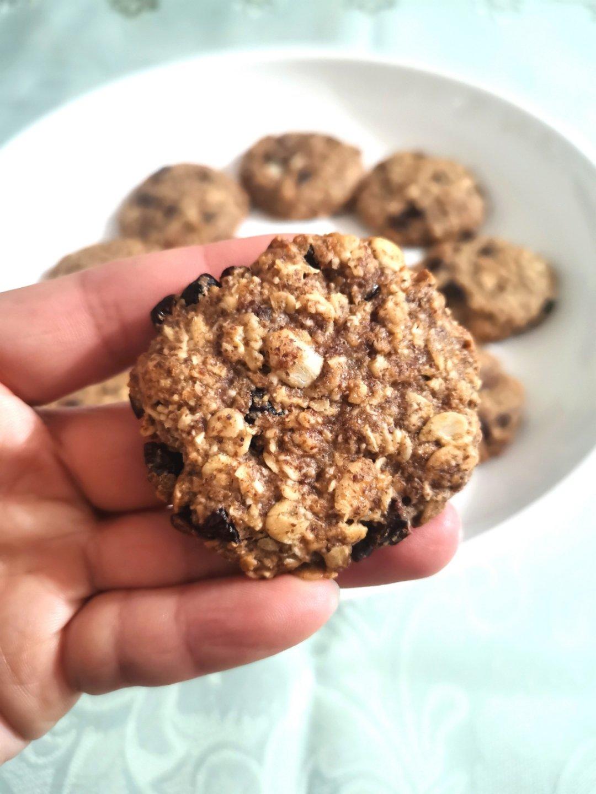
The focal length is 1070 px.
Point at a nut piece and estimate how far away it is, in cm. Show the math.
Pixel: (293, 357)
Endpoints: (272, 333), (312, 381)
Span in the image = √((312 - 272)² + (381 - 333)²) = 62 px
Actual span ≈ 1.2 cm
Depth = focal length · actual span / span in the image = 1070 · 1.2 / 62 = 20.7 cm
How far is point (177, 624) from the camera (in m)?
0.205
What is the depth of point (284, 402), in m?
0.203
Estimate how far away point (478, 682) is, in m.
0.258
